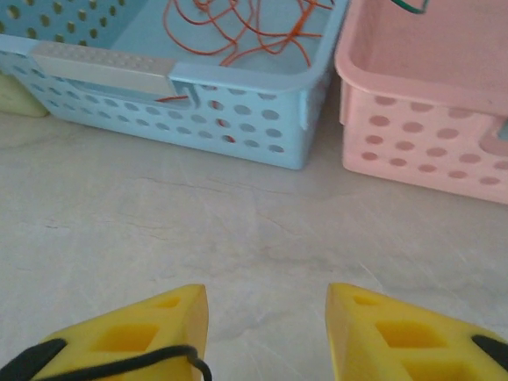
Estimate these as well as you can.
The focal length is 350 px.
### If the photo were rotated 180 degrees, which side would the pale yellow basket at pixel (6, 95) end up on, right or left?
right

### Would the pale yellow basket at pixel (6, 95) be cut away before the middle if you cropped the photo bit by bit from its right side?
no

